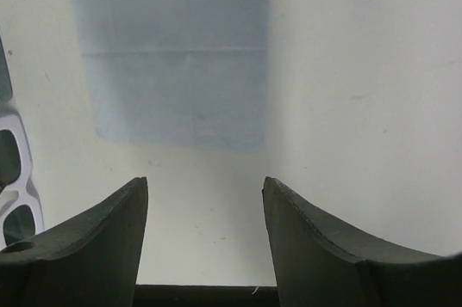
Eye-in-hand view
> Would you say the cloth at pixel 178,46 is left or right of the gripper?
left
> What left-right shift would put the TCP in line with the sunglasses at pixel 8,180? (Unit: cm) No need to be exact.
left by 18cm
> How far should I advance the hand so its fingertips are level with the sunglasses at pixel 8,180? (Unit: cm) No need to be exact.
8cm
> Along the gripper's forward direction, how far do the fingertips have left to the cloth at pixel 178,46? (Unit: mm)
121mm
